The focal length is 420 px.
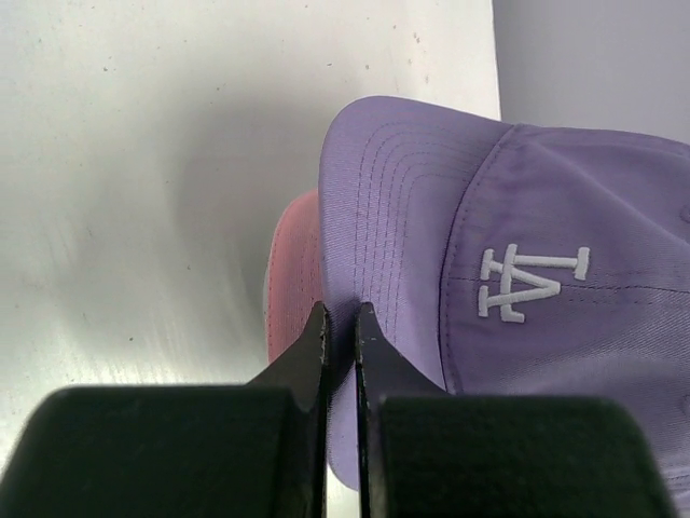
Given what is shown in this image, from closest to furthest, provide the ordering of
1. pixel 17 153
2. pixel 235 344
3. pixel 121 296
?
pixel 17 153
pixel 121 296
pixel 235 344

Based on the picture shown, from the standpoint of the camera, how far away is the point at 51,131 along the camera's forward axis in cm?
18.1

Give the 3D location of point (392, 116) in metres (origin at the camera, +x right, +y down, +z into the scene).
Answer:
(0.019, -0.064, 0.184)

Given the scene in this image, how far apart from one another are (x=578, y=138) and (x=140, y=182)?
8.58 inches

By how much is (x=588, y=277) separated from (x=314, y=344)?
0.399ft

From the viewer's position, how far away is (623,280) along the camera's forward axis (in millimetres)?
160

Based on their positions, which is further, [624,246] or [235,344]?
[235,344]

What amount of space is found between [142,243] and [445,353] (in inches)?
6.15

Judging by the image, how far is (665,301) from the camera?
0.496ft

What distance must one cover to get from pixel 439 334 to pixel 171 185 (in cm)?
15.5

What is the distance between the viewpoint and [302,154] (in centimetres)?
28.5

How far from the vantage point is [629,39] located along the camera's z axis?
478mm

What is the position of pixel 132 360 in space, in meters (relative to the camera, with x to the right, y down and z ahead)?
(-0.108, 0.049, 0.209)

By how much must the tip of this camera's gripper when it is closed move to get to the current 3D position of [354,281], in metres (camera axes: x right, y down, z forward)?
(0.004, -0.011, 0.001)

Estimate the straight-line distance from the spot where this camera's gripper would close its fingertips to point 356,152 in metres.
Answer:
0.063

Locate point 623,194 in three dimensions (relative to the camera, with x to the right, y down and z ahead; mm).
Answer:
(121, -30, 184)

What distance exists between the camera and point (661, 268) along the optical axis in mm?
156

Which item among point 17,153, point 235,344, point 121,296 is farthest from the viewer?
point 235,344

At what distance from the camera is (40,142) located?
0.586ft

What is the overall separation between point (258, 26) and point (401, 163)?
0.484 feet

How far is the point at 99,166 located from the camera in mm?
196

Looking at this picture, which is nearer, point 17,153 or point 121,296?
point 17,153

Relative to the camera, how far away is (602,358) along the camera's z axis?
6.09 inches

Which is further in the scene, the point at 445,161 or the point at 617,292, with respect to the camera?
the point at 445,161

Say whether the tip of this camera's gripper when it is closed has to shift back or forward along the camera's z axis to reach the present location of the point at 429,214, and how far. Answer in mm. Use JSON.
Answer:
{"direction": "forward", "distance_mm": 40}

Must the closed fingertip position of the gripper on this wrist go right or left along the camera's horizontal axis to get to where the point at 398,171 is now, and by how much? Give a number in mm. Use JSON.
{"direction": "right", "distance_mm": 23}

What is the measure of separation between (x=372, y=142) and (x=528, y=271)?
8.5 cm
